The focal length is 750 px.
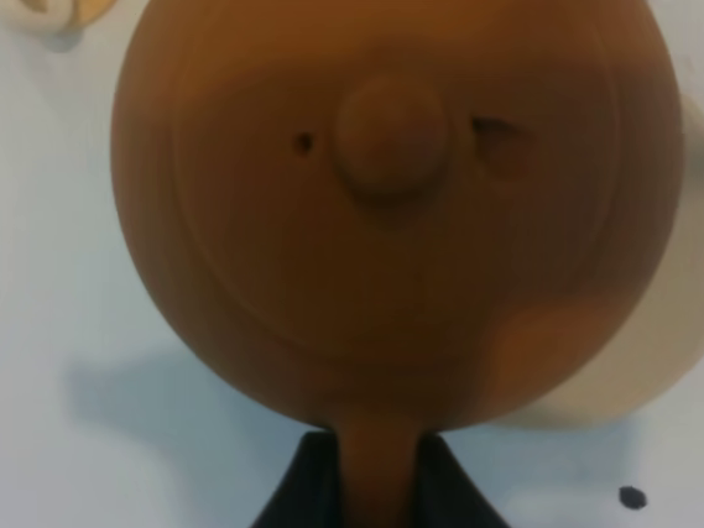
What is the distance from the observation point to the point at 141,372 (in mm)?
284

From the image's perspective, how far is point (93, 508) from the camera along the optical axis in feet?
1.035

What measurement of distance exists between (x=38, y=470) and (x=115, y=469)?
0.132 feet

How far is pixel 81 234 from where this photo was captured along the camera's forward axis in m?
0.276

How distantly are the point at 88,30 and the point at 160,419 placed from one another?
142 mm

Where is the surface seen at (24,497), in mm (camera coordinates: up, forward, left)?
(-101, 327, 141)

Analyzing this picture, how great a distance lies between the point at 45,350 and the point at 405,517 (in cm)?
23.9

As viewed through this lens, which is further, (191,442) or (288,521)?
(191,442)

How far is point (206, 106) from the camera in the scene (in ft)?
0.302

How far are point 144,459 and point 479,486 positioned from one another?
0.133m

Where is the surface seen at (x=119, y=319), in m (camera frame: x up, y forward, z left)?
(-0.021, 0.281, 0.086)

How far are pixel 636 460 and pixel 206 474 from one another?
0.509ft

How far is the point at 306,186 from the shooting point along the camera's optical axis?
0.091 meters

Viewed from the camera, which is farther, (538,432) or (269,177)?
(538,432)

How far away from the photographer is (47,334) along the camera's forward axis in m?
0.295

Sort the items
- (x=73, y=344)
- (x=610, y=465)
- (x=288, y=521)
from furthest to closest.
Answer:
1. (x=73, y=344)
2. (x=610, y=465)
3. (x=288, y=521)

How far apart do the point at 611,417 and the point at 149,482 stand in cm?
17.9

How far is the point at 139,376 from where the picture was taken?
285 mm

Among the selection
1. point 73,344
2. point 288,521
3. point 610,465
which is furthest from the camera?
point 73,344

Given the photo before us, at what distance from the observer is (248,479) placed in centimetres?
28.2

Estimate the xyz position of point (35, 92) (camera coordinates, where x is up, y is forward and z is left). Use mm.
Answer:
(59, 263, 110)

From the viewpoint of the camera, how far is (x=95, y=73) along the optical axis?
0.252 meters
